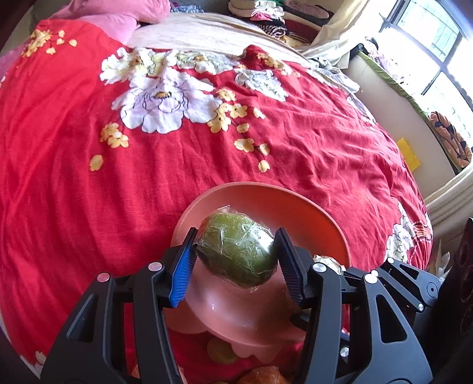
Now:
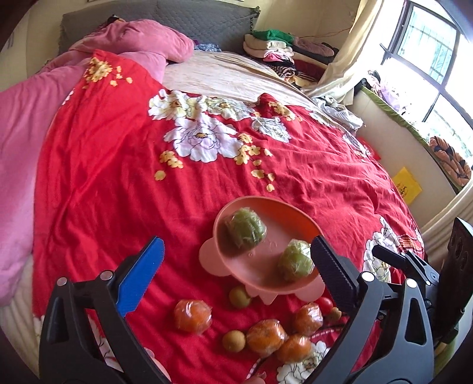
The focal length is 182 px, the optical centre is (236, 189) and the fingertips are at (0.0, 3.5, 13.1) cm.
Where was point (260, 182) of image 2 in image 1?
[247, 157]
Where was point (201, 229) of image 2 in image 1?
[153, 248]
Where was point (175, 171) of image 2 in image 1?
[117, 153]
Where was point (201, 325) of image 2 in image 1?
out of view
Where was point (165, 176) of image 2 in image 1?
[102, 163]
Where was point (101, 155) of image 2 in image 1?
[34, 144]
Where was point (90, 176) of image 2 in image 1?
[23, 177]
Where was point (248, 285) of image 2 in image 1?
[235, 343]
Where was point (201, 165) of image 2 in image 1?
[157, 138]
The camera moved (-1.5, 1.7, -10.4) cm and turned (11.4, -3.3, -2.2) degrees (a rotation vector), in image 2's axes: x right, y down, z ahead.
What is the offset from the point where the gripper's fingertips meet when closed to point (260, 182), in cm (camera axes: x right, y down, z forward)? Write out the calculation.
Same point in image 1: (247, 157)
Lens distortion: small
Without the rotation = (247, 157) rotated by (-11.4, 3.3, 2.2) degrees = (258, 194)
Disparity in y = 194 - 182 = 12 px
Pixels from centre = 194 - 189 = 5 px
Depth = (focal length * move down - pixels from centre * move ahead) / disparity = (182 * 1.7 - 5 * (-10.4)) / 12 = (309.4 - (-52)) / 12 = 361.4 / 12 = 30.1 cm
Right of the camera = (x - centre x) * depth / focal length = (260 - 236) * 30.1 / 182 = 4.0 cm
Down from the camera = (y - centre y) * depth / focal length = (182 - 189) * 30.1 / 182 = -1.2 cm
Offset = (right, down, depth) - fingertips = (4.0, -1.2, 30.1) - (0.0, 3.5, 13.1) = (4.0, -4.7, 17.0) cm
If I closed now, would that point be between the fingertips? no
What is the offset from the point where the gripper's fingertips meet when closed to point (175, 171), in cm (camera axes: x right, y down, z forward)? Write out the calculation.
Same point in image 1: (117, 153)
Lens distortion: too large to triangulate
Depth: about 25.9 cm
Right of the camera: about -8.9 cm
Down from the camera: about -2.6 cm
Offset = (right, down, depth) - fingertips = (-8.9, -2.6, 25.9) - (0.0, 3.5, 13.1) = (-8.9, -6.1, 12.8) cm
If I closed now, would that point be between the fingertips? no
